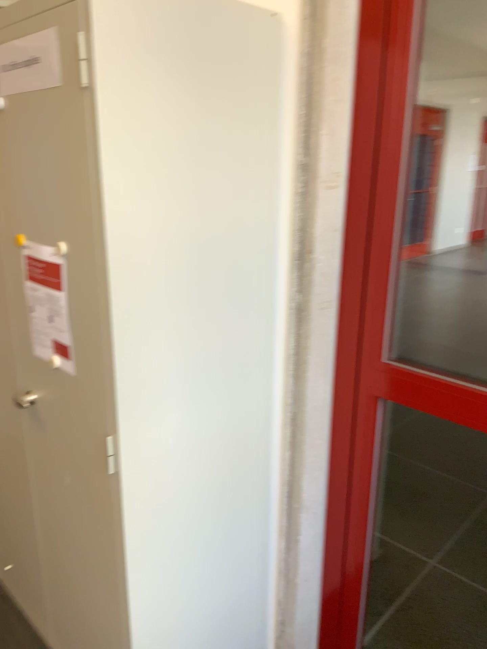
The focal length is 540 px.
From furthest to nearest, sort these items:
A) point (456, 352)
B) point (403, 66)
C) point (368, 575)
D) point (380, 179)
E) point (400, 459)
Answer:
point (456, 352)
point (400, 459)
point (368, 575)
point (380, 179)
point (403, 66)

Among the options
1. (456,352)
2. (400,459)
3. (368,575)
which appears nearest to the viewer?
(368,575)

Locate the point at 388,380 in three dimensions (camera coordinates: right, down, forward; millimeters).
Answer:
(367, 158, 1358)

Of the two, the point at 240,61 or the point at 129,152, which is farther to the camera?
the point at 240,61

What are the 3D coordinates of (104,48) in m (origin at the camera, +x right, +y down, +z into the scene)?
(-0.25, -0.48, 0.96)

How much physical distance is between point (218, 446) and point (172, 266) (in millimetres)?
520

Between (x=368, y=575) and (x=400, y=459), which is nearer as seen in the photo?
(x=368, y=575)

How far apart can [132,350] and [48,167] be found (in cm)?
43

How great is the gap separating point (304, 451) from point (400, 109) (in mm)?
916

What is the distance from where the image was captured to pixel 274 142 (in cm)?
129

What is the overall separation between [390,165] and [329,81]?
249 millimetres

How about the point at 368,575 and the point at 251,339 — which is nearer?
the point at 251,339

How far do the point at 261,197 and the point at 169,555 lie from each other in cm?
94

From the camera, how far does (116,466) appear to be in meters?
1.23

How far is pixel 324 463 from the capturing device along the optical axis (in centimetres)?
152

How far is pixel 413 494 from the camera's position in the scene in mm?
2660

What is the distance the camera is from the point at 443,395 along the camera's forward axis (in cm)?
128

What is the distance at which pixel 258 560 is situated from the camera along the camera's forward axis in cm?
168

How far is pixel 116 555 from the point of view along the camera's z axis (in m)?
1.37

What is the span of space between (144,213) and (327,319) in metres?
0.58

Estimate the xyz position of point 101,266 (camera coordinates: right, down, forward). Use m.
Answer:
(-0.29, -0.10, 1.10)

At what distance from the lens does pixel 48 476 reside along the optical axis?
1.55 metres

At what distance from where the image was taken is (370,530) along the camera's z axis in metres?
1.60
